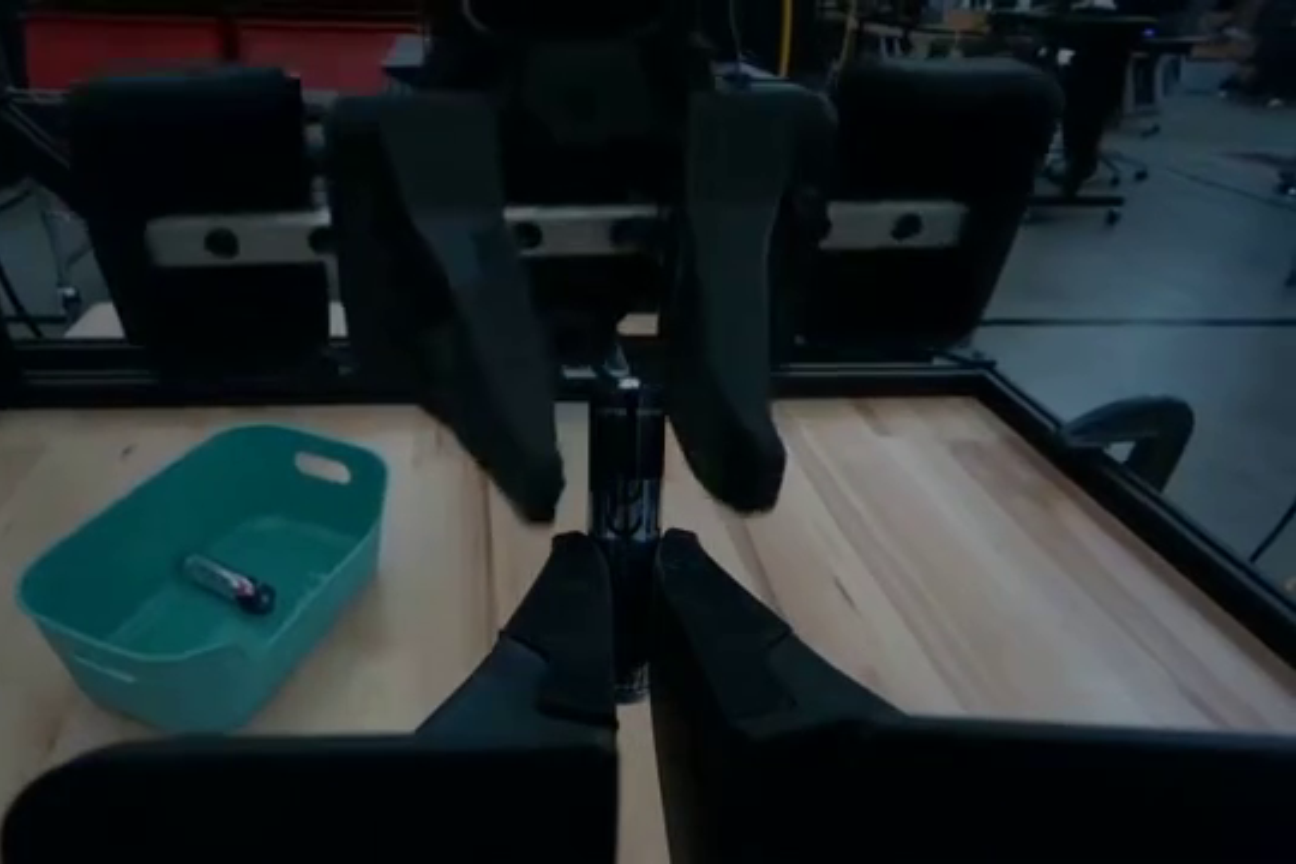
[INFO] width of the teal plastic bin in scene (cm): 16
[INFO] the teal plastic bin depth (cm): 43
